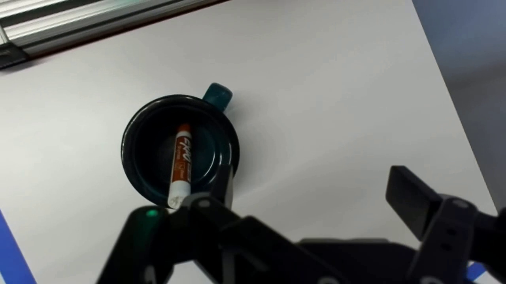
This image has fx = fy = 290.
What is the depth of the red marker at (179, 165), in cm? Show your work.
Real span ≈ 1.6 cm
Edge pixels: (172, 165), (191, 167)
Span in the image = √((191 − 172)² + (167 − 165)²) = 19 px
Distance from the camera = focal length × real span ÷ span in the image = 290 × 1.6 ÷ 19 = 24.4 cm
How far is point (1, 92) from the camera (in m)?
0.304
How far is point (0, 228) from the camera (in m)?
0.298
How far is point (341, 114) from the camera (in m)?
0.406
